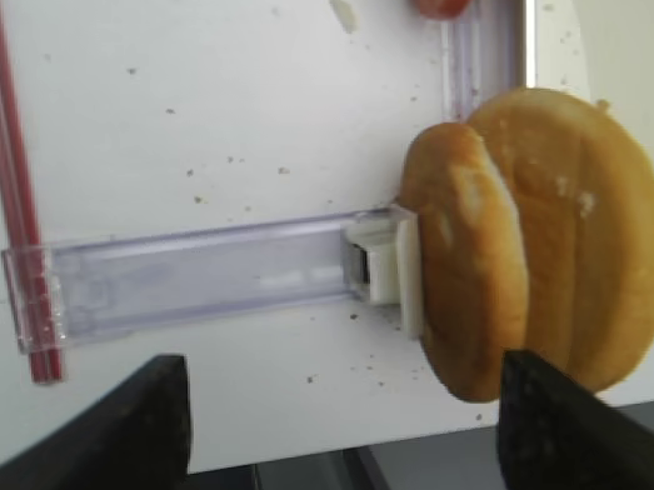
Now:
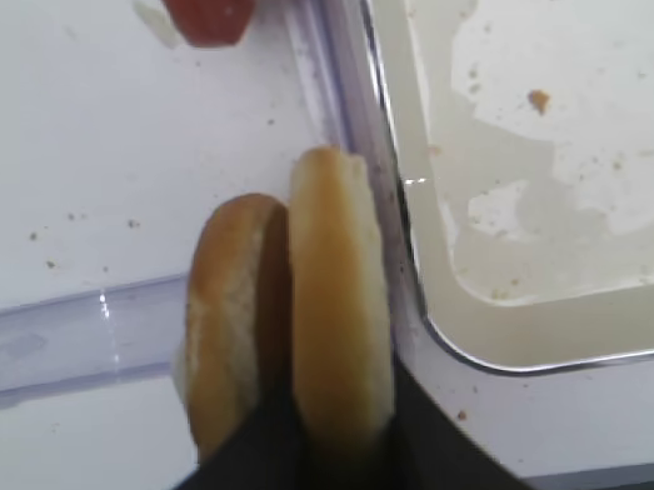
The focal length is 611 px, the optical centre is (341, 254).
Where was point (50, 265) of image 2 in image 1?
[197, 200]
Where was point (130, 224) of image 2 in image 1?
[280, 170]
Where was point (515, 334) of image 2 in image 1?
hidden
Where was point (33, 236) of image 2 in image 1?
[189, 173]
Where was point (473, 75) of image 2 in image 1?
[563, 83]
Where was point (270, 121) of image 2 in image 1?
[413, 98]
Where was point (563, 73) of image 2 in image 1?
[620, 91]
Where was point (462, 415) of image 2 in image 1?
hidden
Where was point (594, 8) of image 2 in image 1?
[642, 50]
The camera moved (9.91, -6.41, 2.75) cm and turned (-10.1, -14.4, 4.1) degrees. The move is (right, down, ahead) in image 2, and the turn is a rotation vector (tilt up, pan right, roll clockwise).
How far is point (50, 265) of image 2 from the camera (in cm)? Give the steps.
Match in image 1: (197, 200)
Lens distortion: small
With the camera's turn undone = (197, 200) rotated by (10.1, 14.4, -4.1) degrees = (344, 96)
Disparity in x = 344 - 50 = 294 px
Pixels from centre = 344 - 341 = 3 px
Depth = (focal length * move right - pixels from centre * move ahead) / disparity = (611 * 9.91 - 3 * 2.75) / 294 = (6055.01 - 8.25) / 294 = 6046.76 / 294 = 20.6 cm
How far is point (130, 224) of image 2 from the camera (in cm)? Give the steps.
Match in image 1: (280, 170)
Lens distortion: small
With the camera's turn undone = (280, 170) rotated by (10.1, 14.4, -4.1) degrees = (425, 54)
Disparity in x = 425 - 130 = 295 px
Pixels from centre = 425 - 341 = 84 px
Depth = (focal length * move right - pixels from centre * move ahead) / disparity = (611 * 9.91 - 84 * 2.75) / 295 = (6055.01 - 231) / 295 = 5824.01 / 295 = 19.7 cm
